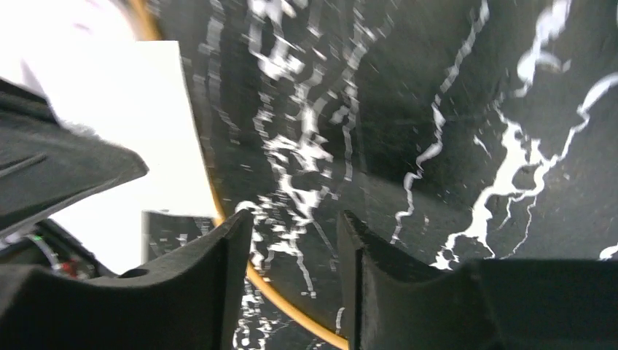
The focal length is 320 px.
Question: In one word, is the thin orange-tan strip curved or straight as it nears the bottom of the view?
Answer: Curved

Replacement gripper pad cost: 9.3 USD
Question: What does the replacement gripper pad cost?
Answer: 9.3 USD

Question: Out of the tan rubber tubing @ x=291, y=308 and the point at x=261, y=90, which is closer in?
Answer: Should be the point at x=261, y=90.

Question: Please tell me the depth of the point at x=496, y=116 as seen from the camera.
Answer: 13.5 centimetres, roughly.

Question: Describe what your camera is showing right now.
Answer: Dark gripper fingers are over a black surface with white marble-like veins, with a thin orange-tan curved strip and a plain white object on the left.

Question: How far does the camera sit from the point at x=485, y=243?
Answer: Close to 16.2 centimetres.

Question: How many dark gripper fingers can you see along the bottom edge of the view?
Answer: There are two dark gripper fingers along the bottom edge.

